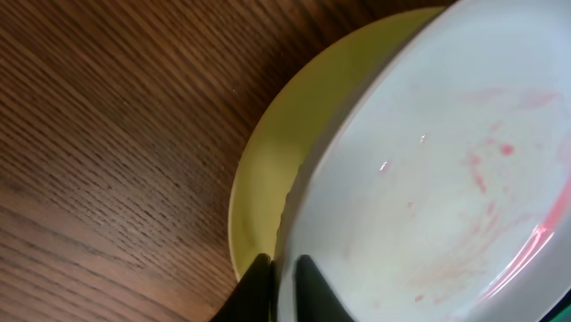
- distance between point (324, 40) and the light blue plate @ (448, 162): 2.9 in
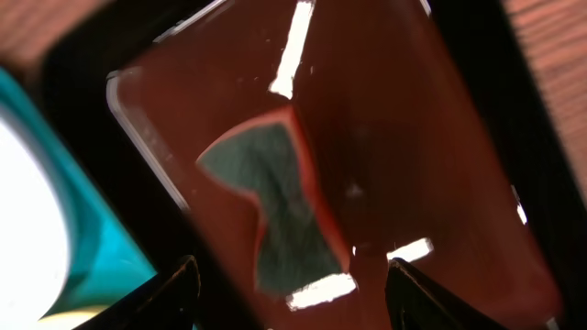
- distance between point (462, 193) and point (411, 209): 1.1 in
